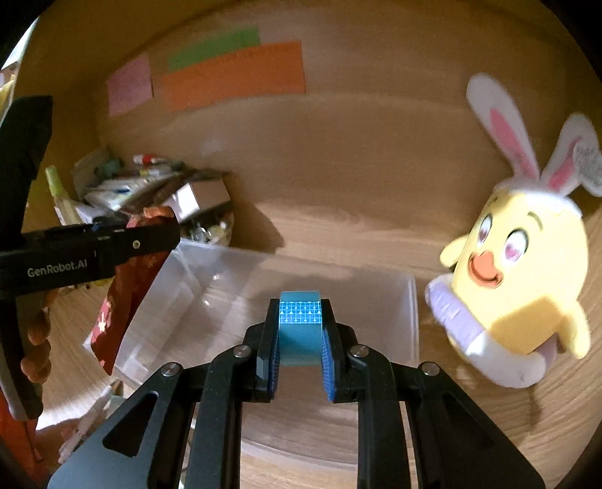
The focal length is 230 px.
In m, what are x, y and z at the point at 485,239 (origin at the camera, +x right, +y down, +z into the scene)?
(0.162, -0.009, 0.150)

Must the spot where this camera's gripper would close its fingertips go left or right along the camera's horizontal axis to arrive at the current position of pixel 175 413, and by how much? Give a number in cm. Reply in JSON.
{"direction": "left", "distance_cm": 3.6}

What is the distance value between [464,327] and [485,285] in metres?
0.038

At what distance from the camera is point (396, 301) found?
200 mm

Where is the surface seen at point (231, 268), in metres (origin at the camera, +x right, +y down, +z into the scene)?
(-0.068, 0.020, 0.237)

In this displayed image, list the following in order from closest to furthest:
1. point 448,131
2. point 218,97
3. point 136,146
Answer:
point 448,131 < point 218,97 < point 136,146

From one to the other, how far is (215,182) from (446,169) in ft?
0.937

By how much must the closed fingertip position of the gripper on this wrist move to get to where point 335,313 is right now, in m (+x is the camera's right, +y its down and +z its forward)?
(0.040, 0.031, 0.109)

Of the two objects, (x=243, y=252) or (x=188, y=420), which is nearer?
(x=188, y=420)

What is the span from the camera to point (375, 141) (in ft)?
0.708

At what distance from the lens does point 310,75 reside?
0.624ft

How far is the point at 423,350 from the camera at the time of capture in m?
0.198

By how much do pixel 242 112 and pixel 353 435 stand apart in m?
0.351

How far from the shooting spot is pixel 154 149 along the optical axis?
30.9cm

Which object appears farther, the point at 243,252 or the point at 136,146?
the point at 136,146

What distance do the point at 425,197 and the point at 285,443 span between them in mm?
283

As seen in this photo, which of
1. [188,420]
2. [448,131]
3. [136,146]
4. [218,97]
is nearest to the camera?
[188,420]

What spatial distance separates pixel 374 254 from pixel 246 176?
0.658ft

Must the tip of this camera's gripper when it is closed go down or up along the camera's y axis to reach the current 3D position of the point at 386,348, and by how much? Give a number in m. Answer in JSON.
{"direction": "down", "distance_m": 0.060}

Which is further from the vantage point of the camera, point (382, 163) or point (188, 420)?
point (382, 163)

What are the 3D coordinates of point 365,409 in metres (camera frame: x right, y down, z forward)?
(0.019, 0.043, 0.050)

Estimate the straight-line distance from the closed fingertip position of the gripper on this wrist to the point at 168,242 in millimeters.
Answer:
97

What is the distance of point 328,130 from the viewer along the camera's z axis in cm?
22.6

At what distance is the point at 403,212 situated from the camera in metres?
0.253

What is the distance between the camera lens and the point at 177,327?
23.7 cm

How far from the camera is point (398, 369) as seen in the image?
6.8 centimetres

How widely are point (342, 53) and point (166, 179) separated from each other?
0.858 ft
